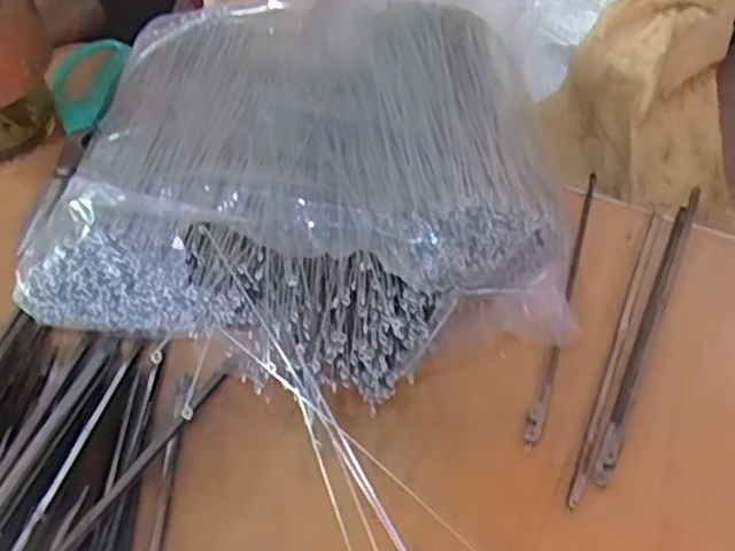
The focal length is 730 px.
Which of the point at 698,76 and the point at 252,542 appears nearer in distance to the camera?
the point at 252,542

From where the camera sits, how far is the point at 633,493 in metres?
0.277

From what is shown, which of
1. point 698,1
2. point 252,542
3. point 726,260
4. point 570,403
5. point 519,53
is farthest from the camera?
point 519,53

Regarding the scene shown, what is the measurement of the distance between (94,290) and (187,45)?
0.147 metres

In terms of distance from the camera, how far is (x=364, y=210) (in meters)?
0.303

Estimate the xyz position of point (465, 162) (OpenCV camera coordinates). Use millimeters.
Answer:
(41, -48, 307)

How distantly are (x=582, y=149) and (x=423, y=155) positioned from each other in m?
0.170

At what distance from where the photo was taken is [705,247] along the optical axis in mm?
360

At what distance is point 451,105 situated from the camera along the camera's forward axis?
0.337 metres

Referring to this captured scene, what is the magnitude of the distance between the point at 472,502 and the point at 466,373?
0.190ft

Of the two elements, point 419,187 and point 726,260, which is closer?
point 419,187

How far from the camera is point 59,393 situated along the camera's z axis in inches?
12.01

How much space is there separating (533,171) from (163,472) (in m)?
0.198

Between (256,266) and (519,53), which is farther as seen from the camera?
(519,53)

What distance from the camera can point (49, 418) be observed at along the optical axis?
295 mm

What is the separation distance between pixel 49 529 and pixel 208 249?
0.118 metres

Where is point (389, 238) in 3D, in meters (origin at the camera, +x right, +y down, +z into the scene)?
(0.009, -0.015, 0.293)

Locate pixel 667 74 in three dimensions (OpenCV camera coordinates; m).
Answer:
(0.163, -0.109, 0.395)

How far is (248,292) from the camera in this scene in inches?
11.37

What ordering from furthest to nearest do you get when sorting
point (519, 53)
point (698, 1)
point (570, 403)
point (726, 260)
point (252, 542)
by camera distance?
point (519, 53)
point (698, 1)
point (726, 260)
point (570, 403)
point (252, 542)

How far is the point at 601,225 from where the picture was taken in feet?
1.219

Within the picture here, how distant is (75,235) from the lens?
0.284 metres
